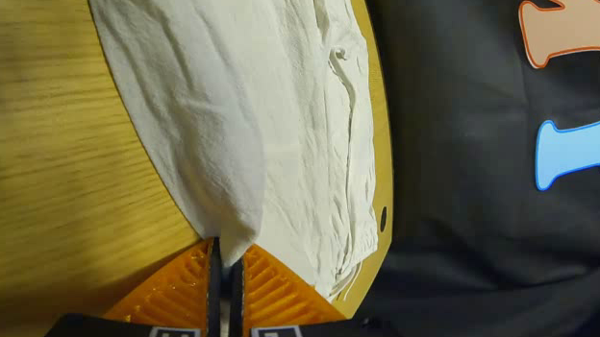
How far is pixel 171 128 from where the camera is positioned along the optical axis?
0.386 feet

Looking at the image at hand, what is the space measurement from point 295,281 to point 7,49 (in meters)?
0.142

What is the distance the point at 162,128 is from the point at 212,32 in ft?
0.186

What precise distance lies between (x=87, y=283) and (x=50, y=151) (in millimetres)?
59

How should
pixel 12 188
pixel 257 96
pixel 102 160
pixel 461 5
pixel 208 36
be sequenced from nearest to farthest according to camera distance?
pixel 12 188 → pixel 102 160 → pixel 208 36 → pixel 257 96 → pixel 461 5

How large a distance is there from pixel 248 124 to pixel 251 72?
44 mm

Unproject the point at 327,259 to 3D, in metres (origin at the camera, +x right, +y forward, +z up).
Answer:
(0.027, 0.264, -0.092)

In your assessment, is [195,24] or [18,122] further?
[195,24]

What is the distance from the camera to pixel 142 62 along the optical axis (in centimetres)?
10.2

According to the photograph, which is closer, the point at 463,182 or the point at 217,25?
the point at 217,25

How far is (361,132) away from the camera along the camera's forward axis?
14.57 inches

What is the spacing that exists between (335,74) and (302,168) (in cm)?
14.8

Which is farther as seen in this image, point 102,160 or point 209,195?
point 209,195

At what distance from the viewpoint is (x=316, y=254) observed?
0.798 ft

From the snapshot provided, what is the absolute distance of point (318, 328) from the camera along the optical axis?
7.9 centimetres

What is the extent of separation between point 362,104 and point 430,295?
0.728 meters

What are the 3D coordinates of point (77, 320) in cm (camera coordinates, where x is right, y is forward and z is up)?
(-5.8, 6.2, -5.5)

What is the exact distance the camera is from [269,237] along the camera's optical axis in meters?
0.182

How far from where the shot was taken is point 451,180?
2.186 feet

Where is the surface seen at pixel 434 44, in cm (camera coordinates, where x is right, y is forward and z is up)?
(30.9, 58.1, 27.9)

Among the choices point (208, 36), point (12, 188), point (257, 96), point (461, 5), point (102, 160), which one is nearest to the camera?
point (12, 188)

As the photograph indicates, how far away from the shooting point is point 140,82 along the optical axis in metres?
0.104

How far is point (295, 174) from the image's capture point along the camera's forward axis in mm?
212
